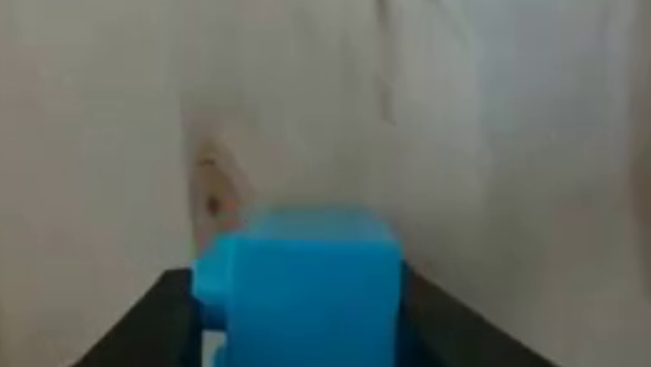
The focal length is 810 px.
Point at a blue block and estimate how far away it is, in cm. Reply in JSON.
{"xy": [300, 275], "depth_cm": 8.8}
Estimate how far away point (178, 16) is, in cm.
12.2
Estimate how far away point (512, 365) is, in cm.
7.6
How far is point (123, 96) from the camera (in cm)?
12.4
